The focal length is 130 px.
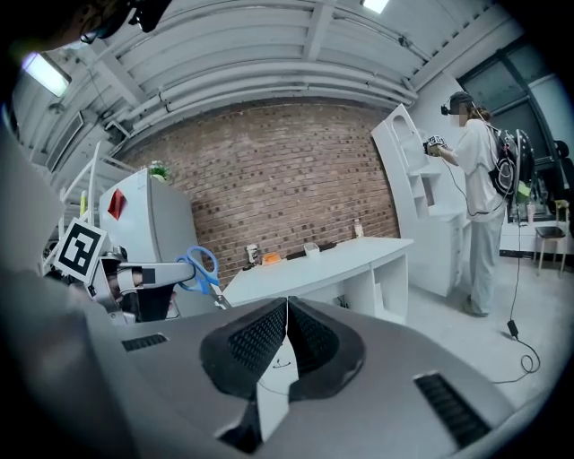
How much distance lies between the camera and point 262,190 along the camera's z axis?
1.179 meters

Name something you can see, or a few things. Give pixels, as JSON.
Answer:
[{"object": "scissors", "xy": [204, 268]}]

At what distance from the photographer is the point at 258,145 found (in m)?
1.170

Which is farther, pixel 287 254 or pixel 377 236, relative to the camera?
pixel 377 236

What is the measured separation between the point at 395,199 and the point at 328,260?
117.7cm

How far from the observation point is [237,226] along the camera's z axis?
45.35 inches

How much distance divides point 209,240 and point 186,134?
117.6 centimetres

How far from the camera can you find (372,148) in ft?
4.375

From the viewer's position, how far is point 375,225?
52.25 inches

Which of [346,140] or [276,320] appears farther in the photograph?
[346,140]

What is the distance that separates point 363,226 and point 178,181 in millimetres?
1918

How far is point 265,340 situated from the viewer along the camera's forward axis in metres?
0.075

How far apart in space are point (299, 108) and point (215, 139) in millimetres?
978

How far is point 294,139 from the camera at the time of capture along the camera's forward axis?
121.5 centimetres

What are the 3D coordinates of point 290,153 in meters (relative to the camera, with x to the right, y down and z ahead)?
(0.024, -0.742, 1.209)

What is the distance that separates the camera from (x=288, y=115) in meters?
1.208

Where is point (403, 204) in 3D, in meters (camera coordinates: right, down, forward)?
(1.250, -0.276, 1.196)

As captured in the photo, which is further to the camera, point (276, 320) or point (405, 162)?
point (405, 162)
